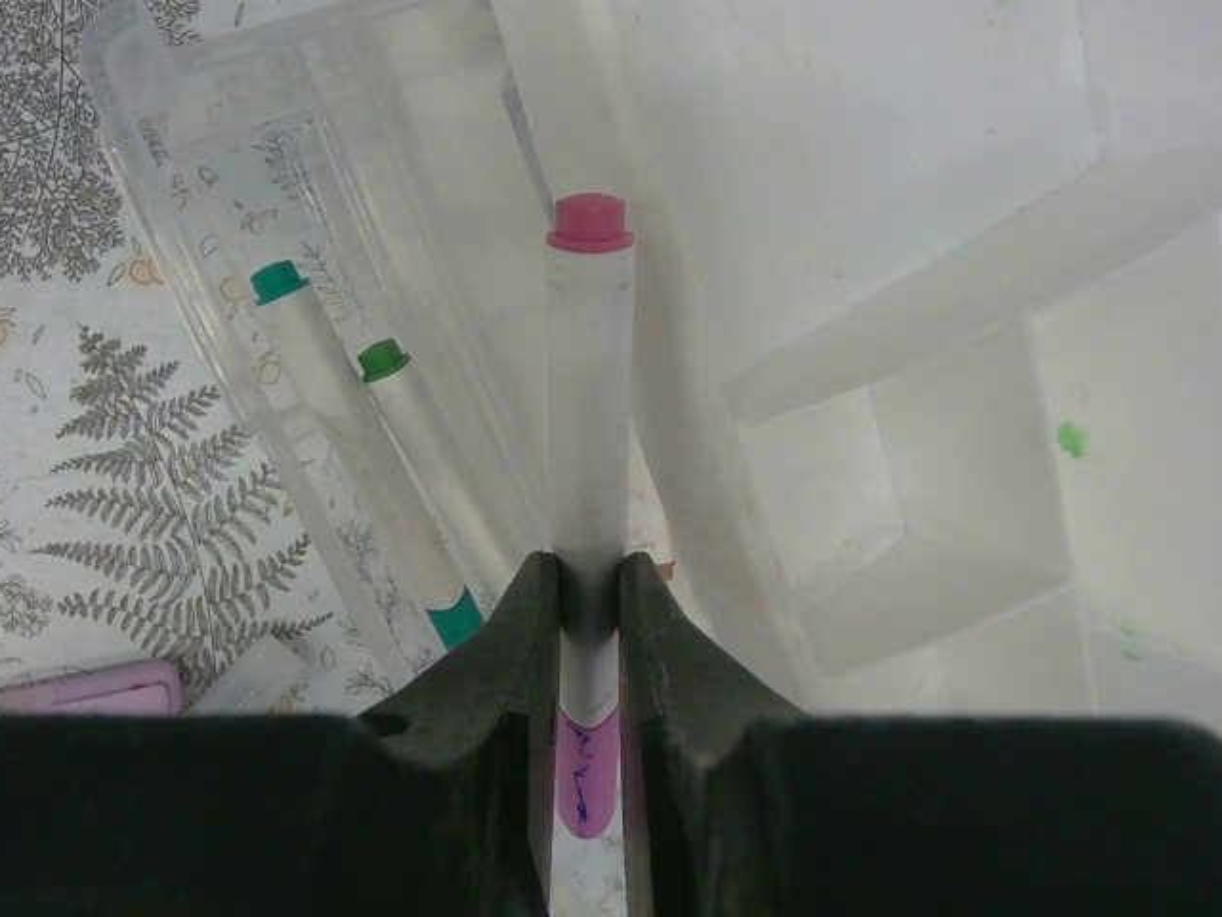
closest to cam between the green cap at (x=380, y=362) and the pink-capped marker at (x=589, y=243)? the pink-capped marker
